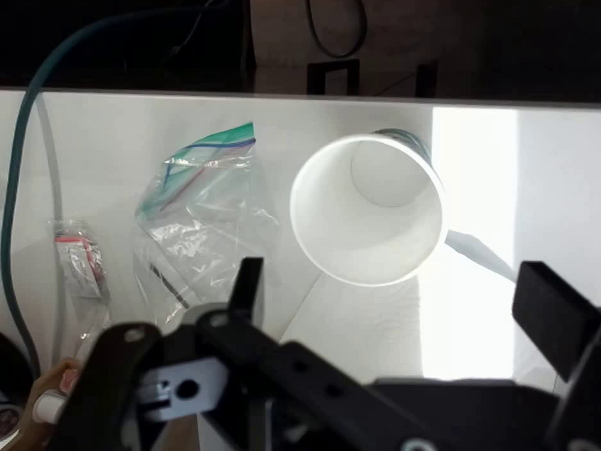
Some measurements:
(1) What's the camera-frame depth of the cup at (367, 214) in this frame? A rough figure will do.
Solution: ~14 inches
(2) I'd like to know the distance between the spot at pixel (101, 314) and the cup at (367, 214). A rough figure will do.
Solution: ~13 inches
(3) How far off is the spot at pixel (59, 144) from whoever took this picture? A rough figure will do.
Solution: ~18 inches
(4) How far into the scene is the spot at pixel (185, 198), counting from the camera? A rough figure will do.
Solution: ~13 inches
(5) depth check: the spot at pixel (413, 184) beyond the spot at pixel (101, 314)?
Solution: No
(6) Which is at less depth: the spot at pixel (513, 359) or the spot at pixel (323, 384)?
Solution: The spot at pixel (323, 384)
